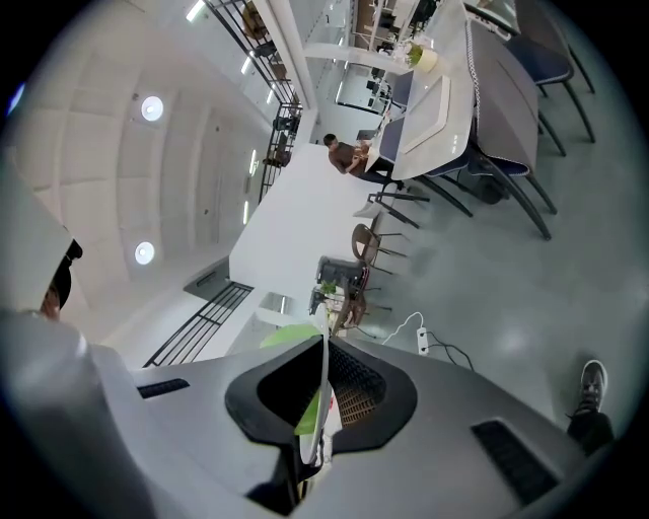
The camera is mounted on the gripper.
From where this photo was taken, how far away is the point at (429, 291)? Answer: It's roughly 1256 mm from the lens.
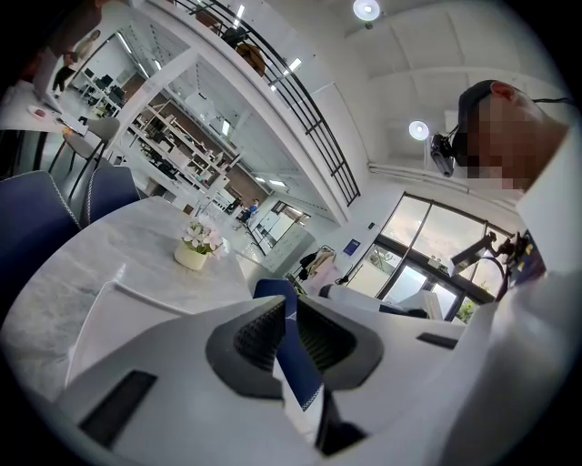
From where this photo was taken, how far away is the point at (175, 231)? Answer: It's roughly 559 mm from the lens.
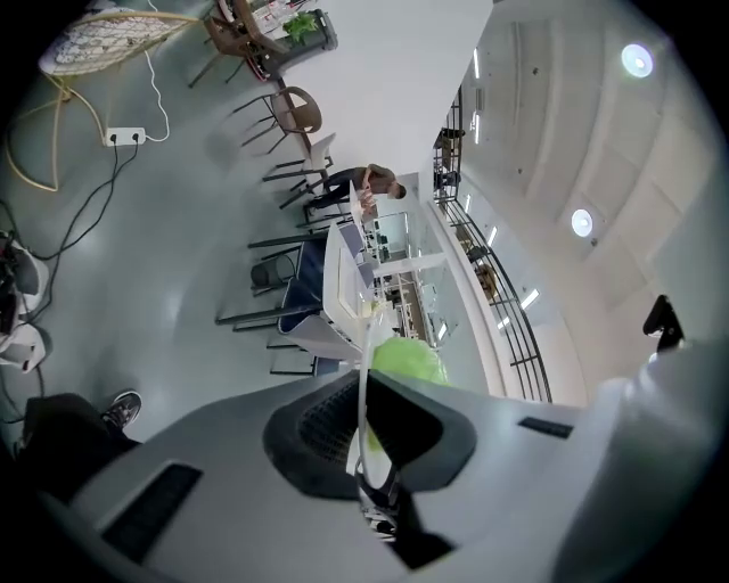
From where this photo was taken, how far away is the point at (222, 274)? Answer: It's roughly 931 mm from the lens.
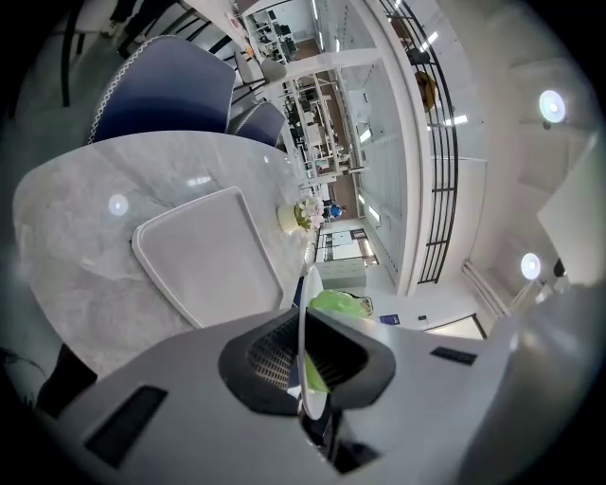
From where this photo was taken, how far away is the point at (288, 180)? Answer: It's roughly 841 mm from the lens.
